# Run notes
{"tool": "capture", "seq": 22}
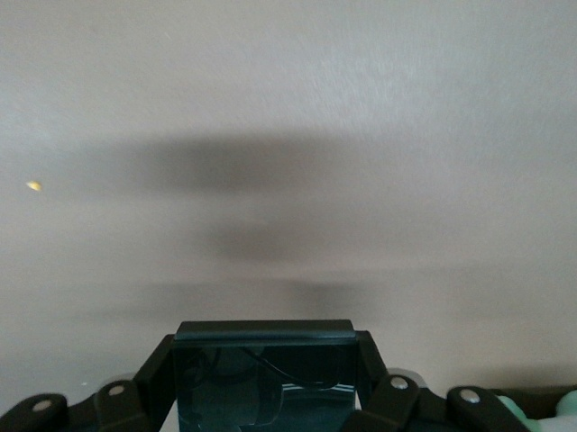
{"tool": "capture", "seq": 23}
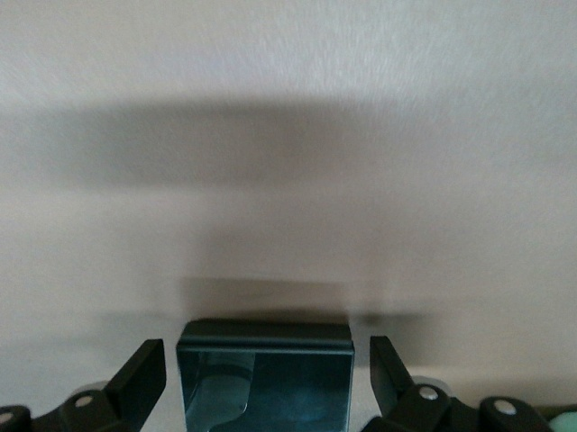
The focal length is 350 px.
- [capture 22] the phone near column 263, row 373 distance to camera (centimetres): 13.0
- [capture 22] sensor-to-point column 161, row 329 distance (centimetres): 21.6
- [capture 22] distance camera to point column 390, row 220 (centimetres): 19.4
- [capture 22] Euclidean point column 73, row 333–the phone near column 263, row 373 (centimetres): 15.6
